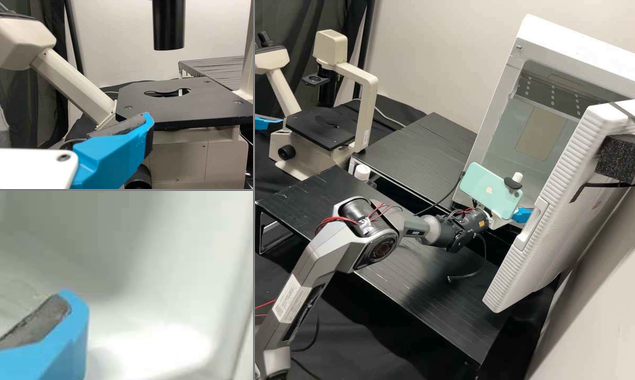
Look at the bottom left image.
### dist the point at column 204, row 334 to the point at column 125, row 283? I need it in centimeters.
about 6.2 centimeters

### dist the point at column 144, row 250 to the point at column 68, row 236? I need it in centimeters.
about 8.4 centimeters

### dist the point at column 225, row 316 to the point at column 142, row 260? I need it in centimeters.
about 6.0 centimeters

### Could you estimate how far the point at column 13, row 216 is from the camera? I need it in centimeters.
about 38.0 centimeters

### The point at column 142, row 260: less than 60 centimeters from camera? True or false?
true

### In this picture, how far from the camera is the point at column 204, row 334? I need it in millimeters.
about 221 millimeters

